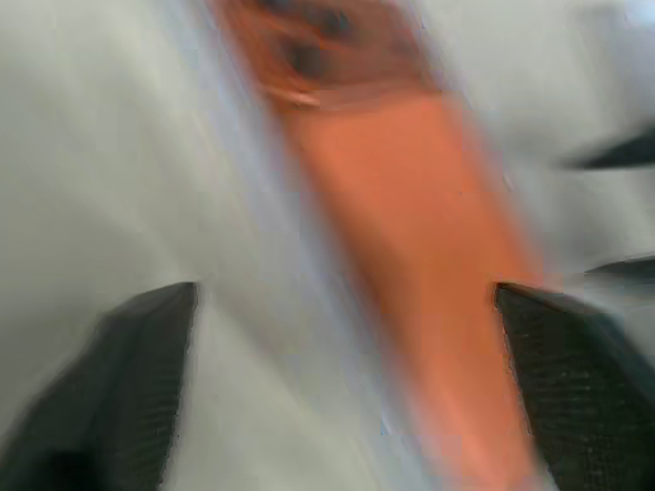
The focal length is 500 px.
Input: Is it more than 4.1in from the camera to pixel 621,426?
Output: no
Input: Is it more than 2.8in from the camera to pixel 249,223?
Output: yes
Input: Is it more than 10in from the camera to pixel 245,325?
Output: no
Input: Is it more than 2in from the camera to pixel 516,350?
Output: yes
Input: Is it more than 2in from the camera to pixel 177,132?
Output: yes
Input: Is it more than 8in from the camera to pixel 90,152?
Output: no
